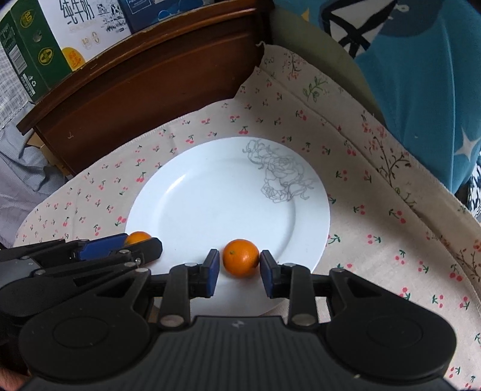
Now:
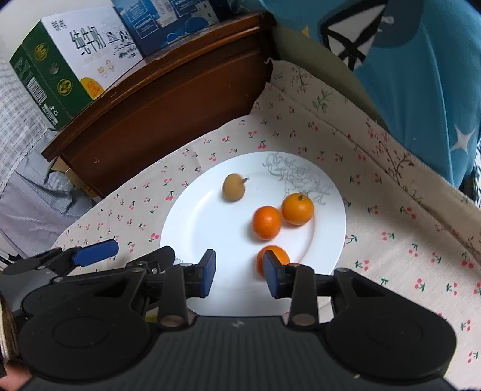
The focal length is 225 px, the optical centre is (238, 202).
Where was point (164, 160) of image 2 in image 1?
[139, 139]
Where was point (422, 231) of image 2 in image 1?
[410, 237]
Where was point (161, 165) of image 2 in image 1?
[135, 144]
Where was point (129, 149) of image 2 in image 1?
[104, 125]
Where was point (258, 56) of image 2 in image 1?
[250, 39]
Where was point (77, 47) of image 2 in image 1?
[65, 15]
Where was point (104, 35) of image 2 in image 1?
[94, 6]
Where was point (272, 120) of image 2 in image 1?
[257, 106]
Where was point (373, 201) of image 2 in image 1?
[360, 200]
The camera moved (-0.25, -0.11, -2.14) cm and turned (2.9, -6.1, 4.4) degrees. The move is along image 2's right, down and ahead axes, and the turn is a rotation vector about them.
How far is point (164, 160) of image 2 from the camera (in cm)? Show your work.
Same point in image 1: (139, 139)
Lens distortion: too large to triangulate
Depth by eye ≈ 38.2 cm
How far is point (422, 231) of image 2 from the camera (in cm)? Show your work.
Same point in image 1: (410, 237)
Lens distortion: too large to triangulate
Depth by eye ≈ 15.1 cm
